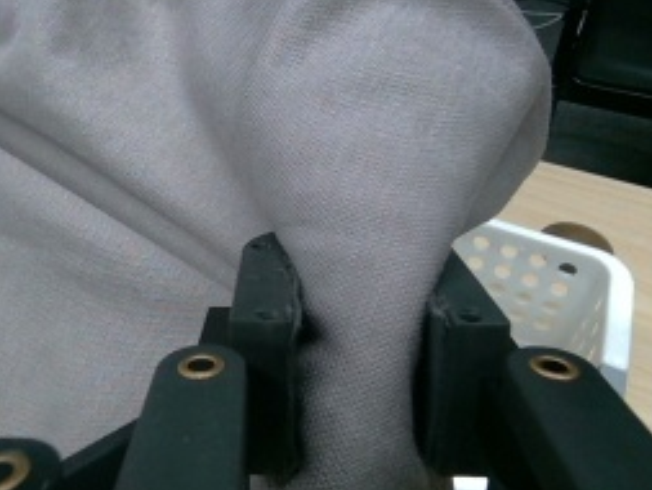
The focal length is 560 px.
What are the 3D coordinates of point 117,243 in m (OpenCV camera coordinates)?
(-0.047, 0.000, 0.122)

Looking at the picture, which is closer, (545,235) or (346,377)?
(346,377)

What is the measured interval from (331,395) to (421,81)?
0.049 m

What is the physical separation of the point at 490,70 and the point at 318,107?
27 mm

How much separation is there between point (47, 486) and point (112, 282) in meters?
0.072

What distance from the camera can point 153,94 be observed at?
126 millimetres

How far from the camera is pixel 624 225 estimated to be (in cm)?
41.1

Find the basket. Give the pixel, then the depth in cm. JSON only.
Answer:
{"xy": [550, 279], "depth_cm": 30.7}

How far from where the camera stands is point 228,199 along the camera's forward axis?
0.357 ft

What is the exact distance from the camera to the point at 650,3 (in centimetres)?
106.7

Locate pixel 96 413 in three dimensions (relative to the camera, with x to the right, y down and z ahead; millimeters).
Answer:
(-46, 33, 109)

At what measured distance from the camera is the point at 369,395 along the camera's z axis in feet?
0.268

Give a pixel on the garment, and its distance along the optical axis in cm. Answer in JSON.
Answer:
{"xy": [137, 148], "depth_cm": 11.8}

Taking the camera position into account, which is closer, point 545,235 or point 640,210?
point 545,235

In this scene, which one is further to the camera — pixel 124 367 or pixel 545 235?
pixel 545 235

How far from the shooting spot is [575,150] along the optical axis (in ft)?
4.710

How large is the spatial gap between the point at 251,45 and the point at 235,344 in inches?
2.21

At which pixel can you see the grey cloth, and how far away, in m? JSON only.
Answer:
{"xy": [354, 357], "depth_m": 0.083}

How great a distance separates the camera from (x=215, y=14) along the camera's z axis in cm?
11.7

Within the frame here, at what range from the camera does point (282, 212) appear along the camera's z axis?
9.0cm
